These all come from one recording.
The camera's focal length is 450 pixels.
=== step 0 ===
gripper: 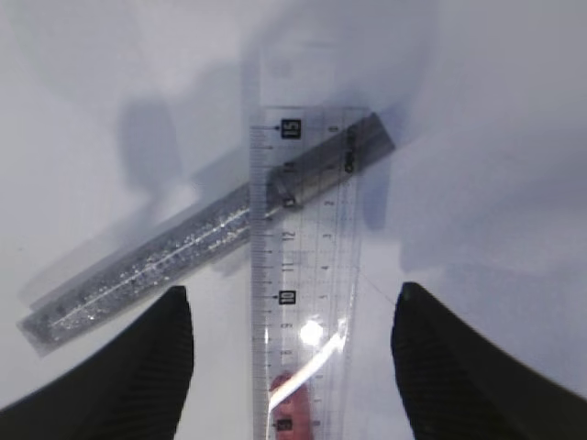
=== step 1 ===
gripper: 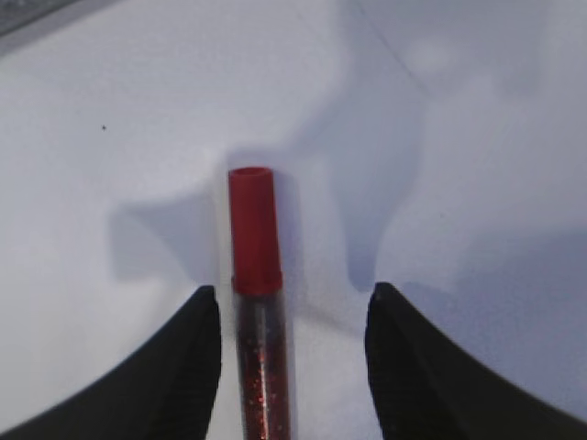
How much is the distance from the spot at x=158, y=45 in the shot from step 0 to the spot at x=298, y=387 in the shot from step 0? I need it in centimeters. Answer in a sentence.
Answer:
The straight-line distance between the spot at x=158, y=45 in the shot from step 0 and the spot at x=298, y=387 in the shot from step 0 is 12.1 cm.
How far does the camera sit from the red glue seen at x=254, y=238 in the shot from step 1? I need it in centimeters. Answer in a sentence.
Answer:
The camera is separated from the red glue seen at x=254, y=238 in the shot from step 1 by 11.6 cm.
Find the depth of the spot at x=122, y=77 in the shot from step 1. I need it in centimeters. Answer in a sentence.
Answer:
Relative to the camera, the spot at x=122, y=77 in the shot from step 1 sits at a depth of 11.6 cm.
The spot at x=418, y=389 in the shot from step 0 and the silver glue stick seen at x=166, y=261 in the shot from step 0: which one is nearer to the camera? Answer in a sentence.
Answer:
Between the spot at x=418, y=389 in the shot from step 0 and the silver glue stick seen at x=166, y=261 in the shot from step 0, the lens is nearest to the spot at x=418, y=389 in the shot from step 0.
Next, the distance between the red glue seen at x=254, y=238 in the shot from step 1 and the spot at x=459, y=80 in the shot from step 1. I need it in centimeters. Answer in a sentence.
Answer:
The red glue seen at x=254, y=238 in the shot from step 1 and the spot at x=459, y=80 in the shot from step 1 are 6.6 cm apart.
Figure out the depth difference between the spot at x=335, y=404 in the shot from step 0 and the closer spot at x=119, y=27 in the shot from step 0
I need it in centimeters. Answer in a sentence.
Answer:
The front-to-back separation from the spot at x=119, y=27 in the shot from step 0 back to the spot at x=335, y=404 in the shot from step 0 is 4.9 cm.
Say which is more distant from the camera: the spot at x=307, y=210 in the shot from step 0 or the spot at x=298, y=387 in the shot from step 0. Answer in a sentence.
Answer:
Of the pair the spot at x=307, y=210 in the shot from step 0 and the spot at x=298, y=387 in the shot from step 0, the one farther out is the spot at x=298, y=387 in the shot from step 0.
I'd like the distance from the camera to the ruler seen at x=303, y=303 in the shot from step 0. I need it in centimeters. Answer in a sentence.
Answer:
Measured from the camera, the ruler seen at x=303, y=303 in the shot from step 0 is 14.9 cm away.
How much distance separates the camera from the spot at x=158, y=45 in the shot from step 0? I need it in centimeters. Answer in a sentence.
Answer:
The distance from the camera to the spot at x=158, y=45 in the shot from step 0 is 11.9 cm.
